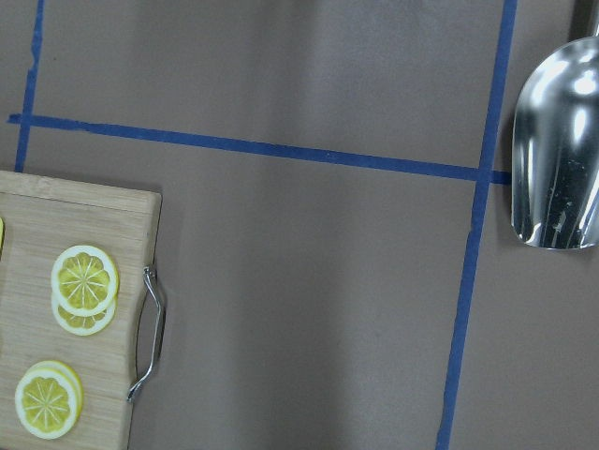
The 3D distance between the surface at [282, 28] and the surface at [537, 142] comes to 9 in.
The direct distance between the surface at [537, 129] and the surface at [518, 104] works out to 1 in.
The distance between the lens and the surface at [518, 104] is 12 in.
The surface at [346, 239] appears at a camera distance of 14 in.
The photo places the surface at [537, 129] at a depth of 12 in.
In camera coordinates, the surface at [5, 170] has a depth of 16 in.
